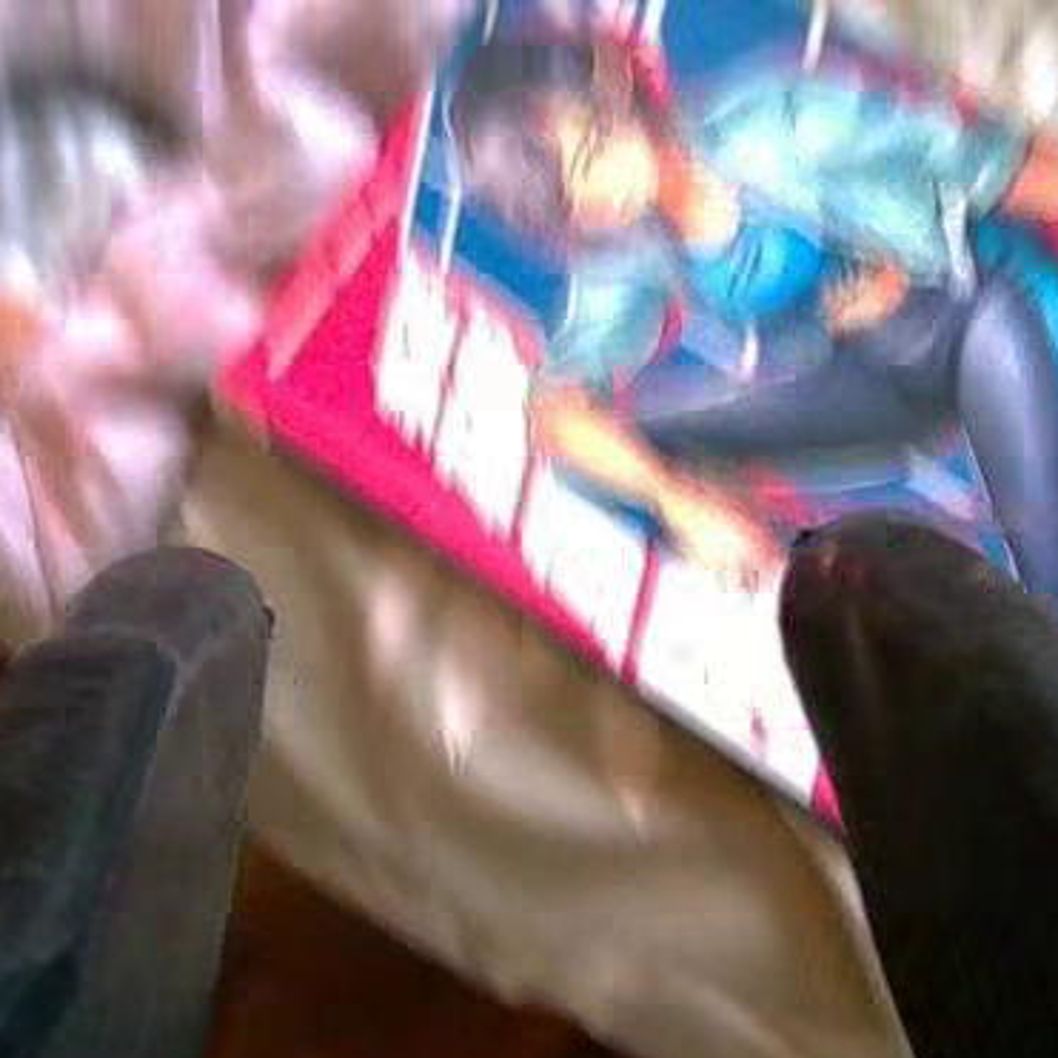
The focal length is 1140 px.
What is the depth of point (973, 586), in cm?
7.8
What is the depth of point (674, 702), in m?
0.274
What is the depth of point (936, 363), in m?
0.281
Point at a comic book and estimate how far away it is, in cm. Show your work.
Position in the image: (688, 283)
Endpoints: (612, 671), (997, 106)
Apparent span = sqrt((997 - 612)^2 + (671 - 106)^2) = 684 px
True span ≈ 18.1 cm
Distance from the camera = focal length * true span / apparent span = 1140 * 18.1 / 684 = 30.2 cm
